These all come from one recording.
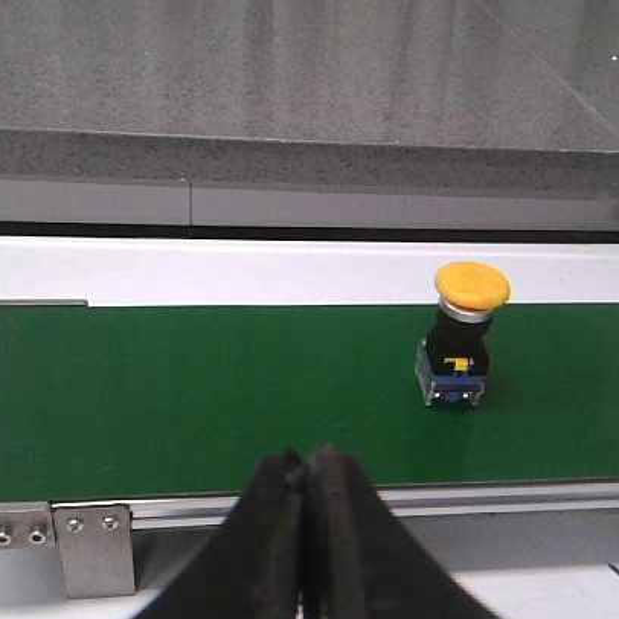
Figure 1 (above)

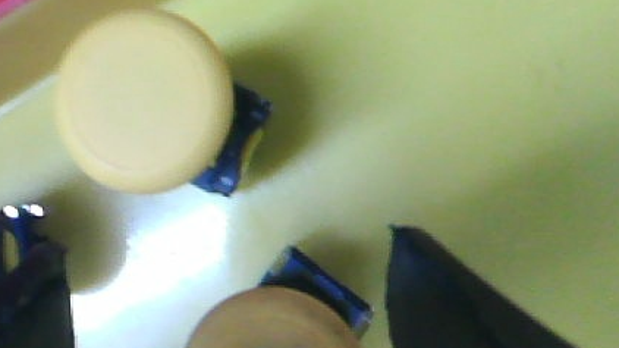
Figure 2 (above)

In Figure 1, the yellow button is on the right.
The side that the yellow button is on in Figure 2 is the left.
